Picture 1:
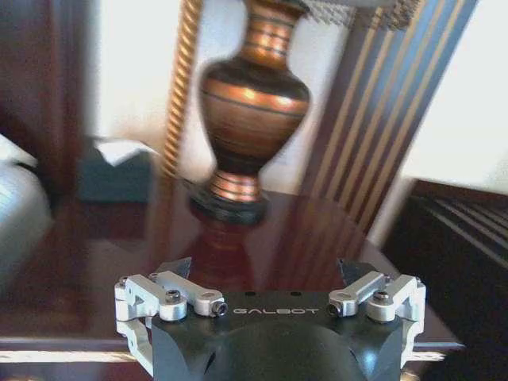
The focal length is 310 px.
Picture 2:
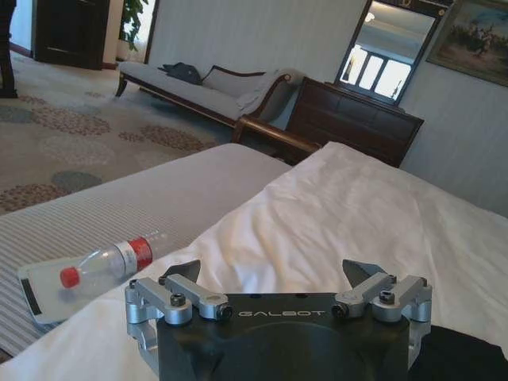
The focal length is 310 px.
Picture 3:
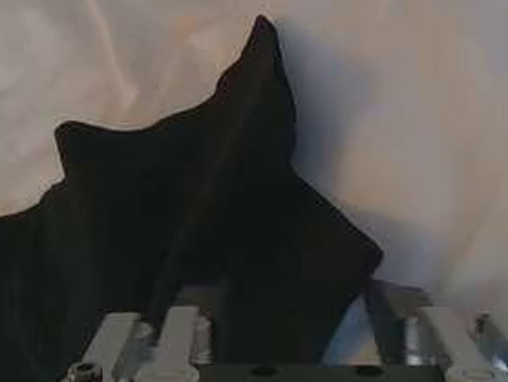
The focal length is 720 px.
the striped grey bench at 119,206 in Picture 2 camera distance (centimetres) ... 80.5
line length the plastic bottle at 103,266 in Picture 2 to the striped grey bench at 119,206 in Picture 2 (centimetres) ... 28.7
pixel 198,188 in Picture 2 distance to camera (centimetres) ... 104.1
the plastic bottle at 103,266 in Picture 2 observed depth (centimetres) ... 54.7
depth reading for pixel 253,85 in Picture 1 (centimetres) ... 46.8
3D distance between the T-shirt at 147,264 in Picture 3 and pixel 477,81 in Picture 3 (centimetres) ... 14.0
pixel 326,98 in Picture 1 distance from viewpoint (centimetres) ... 80.1
